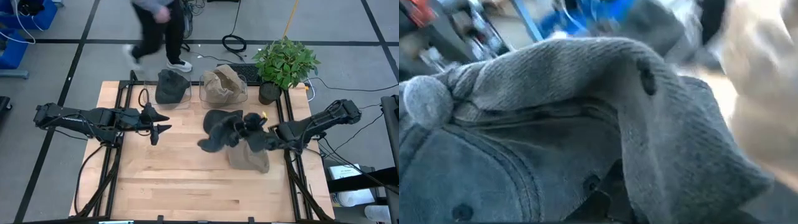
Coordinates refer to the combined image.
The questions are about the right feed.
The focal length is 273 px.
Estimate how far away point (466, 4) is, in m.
0.337
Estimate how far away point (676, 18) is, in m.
0.484
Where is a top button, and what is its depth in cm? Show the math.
Position in the image: (427, 100)
Opposite edges: (415, 77), (439, 125)
Size in pixels = sqrt((439 - 415)^2 + (125 - 77)^2) = 54 px
Real size: about 2.0 cm
Distance = focal length * real size / size in pixels = 273 * 2.0 / 54 = 10.1 cm
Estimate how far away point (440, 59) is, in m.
0.312
